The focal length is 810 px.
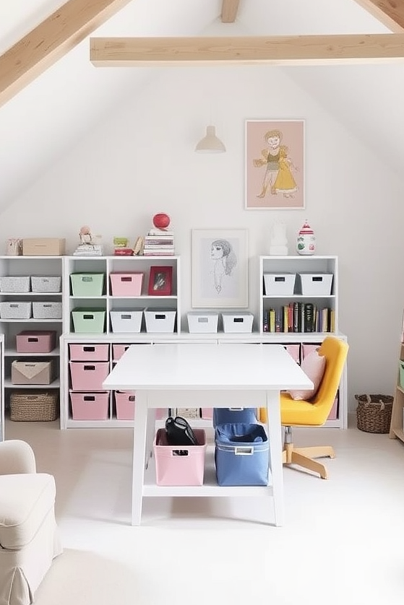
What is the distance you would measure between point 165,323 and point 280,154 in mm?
1701

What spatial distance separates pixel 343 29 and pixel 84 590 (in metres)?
3.59

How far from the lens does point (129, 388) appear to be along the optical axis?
13.0 ft

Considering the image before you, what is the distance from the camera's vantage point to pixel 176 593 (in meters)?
3.42

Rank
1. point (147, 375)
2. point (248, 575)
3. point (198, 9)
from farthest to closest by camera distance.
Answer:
1. point (198, 9)
2. point (147, 375)
3. point (248, 575)

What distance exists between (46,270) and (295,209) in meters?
2.16

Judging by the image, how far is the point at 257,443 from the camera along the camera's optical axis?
4.28 meters

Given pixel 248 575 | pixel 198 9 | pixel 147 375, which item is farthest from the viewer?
pixel 198 9

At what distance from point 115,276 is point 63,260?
428 millimetres

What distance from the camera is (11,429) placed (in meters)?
6.28

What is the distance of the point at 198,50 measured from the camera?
421 centimetres

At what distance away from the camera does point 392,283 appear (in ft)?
22.2

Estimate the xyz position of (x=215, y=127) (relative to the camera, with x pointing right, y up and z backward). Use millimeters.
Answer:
(115, 1466, -6663)

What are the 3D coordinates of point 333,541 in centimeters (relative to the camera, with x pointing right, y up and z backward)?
(64, -116, -400)

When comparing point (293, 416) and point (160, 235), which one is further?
point (160, 235)

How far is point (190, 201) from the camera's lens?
6728mm

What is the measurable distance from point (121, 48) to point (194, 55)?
38cm

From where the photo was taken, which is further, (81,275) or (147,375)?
(81,275)

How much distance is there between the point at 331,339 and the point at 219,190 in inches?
78.8

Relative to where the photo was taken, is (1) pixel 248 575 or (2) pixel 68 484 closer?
(1) pixel 248 575

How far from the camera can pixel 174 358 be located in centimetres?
490

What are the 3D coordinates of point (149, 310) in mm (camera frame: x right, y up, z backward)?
(-432, -66, -6588)

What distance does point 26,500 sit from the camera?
3331 mm
